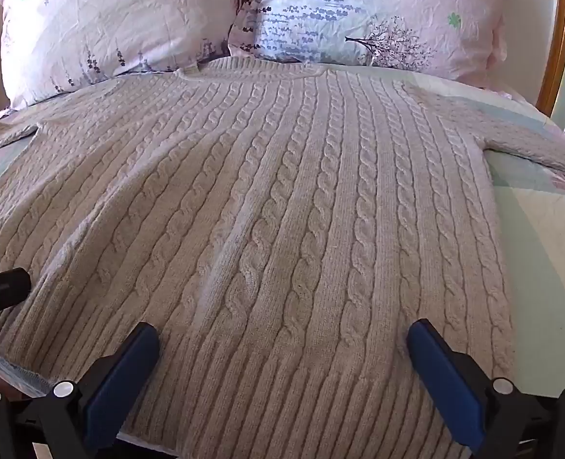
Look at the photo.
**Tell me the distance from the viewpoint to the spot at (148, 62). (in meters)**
0.402 m

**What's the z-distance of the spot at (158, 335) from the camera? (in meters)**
0.108 m

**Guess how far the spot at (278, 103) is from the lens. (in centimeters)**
27.6 cm

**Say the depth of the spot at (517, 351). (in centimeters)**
10.4 cm

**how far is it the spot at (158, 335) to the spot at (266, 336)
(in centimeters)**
4.4 cm

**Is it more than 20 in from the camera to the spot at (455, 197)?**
No

